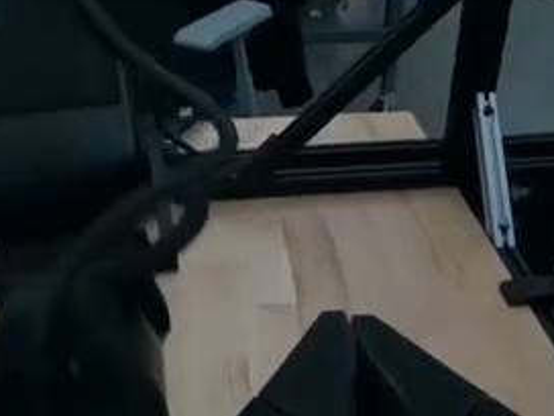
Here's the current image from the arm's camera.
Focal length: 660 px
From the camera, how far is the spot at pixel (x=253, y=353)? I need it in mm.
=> 512
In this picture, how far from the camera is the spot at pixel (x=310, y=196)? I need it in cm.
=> 70.7
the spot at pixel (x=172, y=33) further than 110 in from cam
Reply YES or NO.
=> NO
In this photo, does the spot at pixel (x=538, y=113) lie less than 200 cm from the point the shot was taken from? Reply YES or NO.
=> NO
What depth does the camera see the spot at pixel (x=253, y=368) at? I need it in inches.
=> 19.7
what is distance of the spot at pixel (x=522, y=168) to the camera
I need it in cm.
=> 71.6
